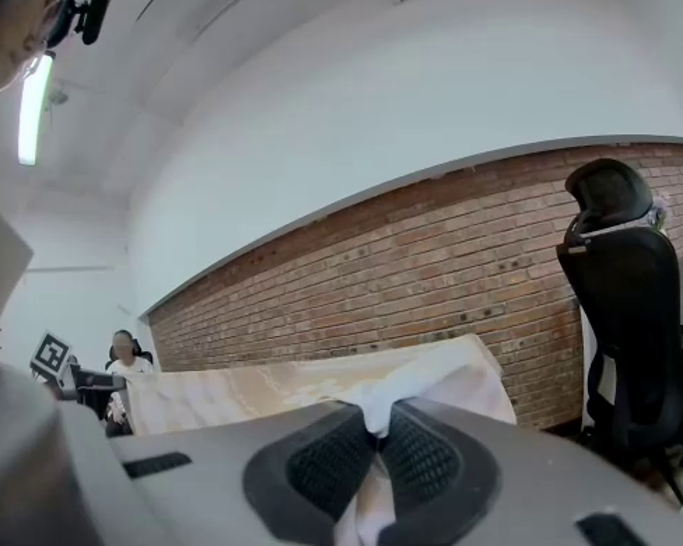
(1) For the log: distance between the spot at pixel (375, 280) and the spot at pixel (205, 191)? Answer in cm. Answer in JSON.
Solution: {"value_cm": 140.1}
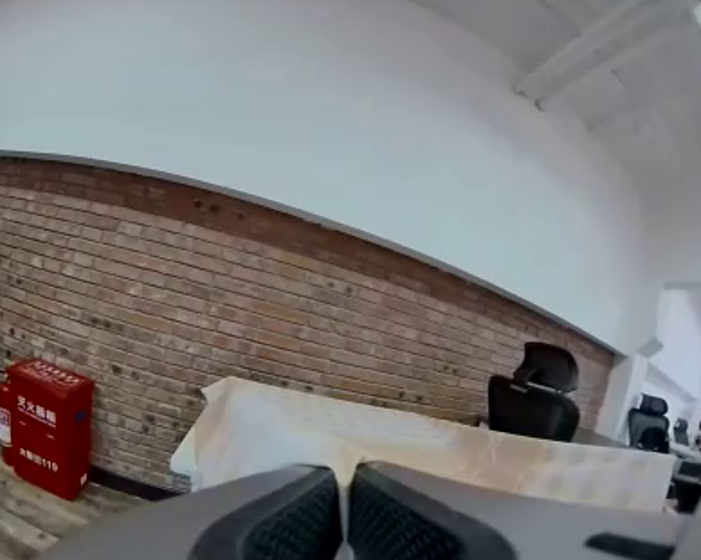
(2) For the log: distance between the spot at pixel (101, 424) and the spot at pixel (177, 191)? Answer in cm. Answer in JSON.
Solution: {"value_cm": 111.1}
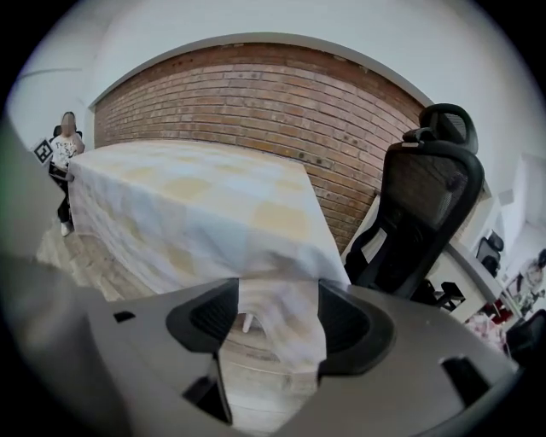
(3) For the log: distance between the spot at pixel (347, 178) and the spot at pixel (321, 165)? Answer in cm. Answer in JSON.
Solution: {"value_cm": 19.2}
